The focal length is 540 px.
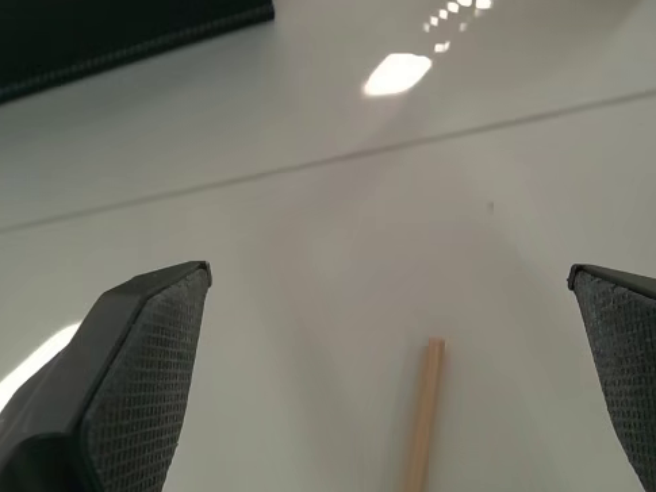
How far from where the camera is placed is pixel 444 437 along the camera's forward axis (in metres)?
0.186

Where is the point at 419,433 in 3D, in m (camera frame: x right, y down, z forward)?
(0.033, 0.066, 0.188)

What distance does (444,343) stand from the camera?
207mm

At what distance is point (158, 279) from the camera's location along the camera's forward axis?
87 mm

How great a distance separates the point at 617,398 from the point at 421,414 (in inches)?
4.45

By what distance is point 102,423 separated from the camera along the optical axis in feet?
0.200

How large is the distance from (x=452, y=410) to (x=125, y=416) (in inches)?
5.80

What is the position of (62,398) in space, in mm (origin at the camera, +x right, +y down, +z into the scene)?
(-30, 17, 60)

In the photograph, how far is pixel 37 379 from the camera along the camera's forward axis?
64 mm

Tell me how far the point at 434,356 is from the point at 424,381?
0.011 metres

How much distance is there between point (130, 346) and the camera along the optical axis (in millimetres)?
68

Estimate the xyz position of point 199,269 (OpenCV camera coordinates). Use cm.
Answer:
(-2.4, 0.4, 10.0)

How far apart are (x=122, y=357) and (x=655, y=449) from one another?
7.4 cm

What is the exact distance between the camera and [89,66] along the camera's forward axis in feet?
1.076

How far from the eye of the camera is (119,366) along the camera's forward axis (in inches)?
2.56

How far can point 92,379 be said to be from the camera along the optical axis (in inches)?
2.45

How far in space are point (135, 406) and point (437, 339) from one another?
0.156m

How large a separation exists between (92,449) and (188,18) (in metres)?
0.307
